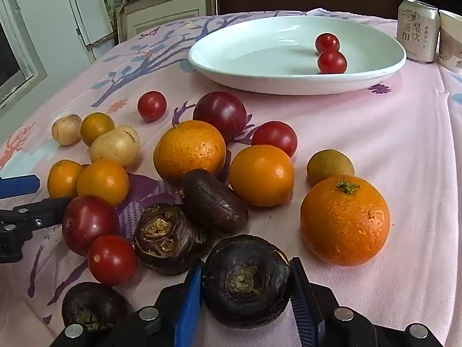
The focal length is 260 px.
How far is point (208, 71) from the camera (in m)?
0.214
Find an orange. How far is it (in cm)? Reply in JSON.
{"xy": [344, 216], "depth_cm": 10.4}
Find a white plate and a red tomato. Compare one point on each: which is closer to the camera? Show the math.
White plate: pixel (270, 55), depth ~ 29.1 cm
Red tomato: pixel (274, 133), depth ~ 15.9 cm
Depths: 15.9 < 29.1
Answer: red tomato
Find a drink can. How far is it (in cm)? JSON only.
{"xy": [416, 17], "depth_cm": 22.0}
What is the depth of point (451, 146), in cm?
16.2
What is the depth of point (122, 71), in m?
0.365
